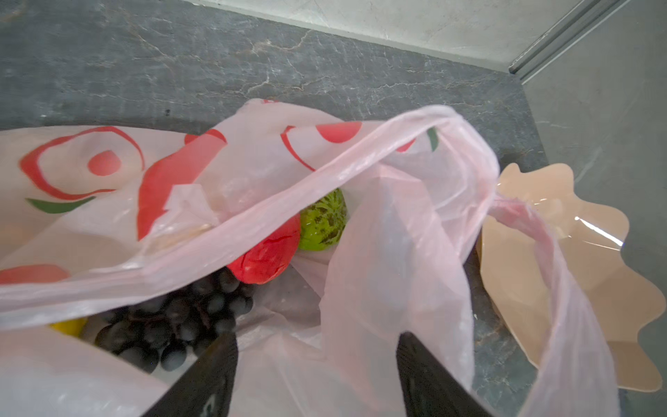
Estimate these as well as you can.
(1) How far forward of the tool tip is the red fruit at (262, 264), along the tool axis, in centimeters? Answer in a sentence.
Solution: The gripper's remaining advance to be level with the red fruit at (262, 264) is 7.8 cm.
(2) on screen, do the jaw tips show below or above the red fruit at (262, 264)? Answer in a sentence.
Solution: The jaw tips appear below the red fruit at (262, 264) in the picture.
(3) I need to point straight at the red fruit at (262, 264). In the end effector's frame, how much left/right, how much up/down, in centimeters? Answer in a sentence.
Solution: The alignment correction needed for the red fruit at (262, 264) in the gripper's own frame is 4.0 cm left and 2.6 cm down.
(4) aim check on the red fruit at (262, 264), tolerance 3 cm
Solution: No
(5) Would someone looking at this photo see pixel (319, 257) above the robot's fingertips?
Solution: Yes.
